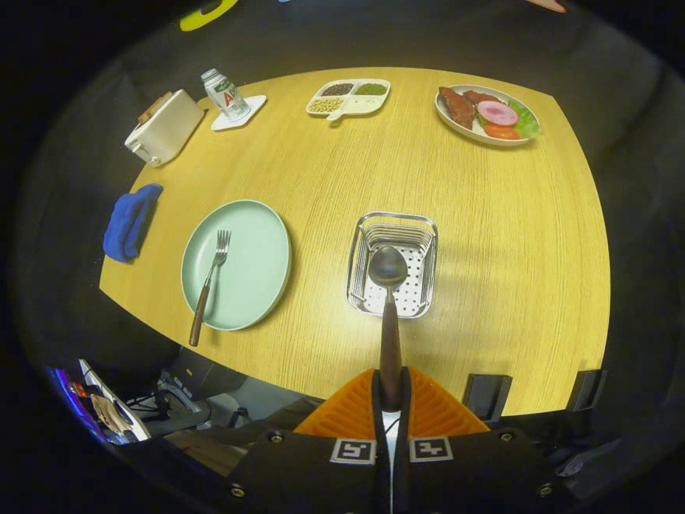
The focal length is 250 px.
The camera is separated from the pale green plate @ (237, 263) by 0.370 m.
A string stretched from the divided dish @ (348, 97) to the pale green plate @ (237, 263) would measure 0.425 m.
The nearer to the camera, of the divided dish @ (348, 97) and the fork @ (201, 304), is the fork.
